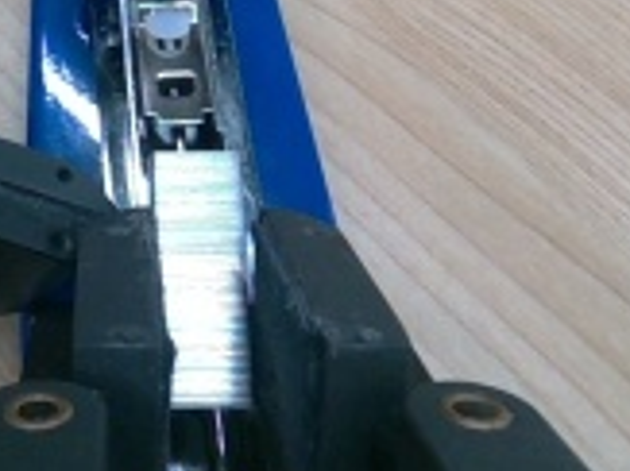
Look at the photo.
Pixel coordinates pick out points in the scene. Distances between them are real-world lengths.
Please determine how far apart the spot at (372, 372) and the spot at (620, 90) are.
5.2 inches

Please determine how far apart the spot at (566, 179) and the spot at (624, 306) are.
1.0 inches

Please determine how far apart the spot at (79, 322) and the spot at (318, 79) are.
4.4 inches

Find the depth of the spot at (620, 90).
7.4 inches

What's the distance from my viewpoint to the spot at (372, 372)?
2.9 inches

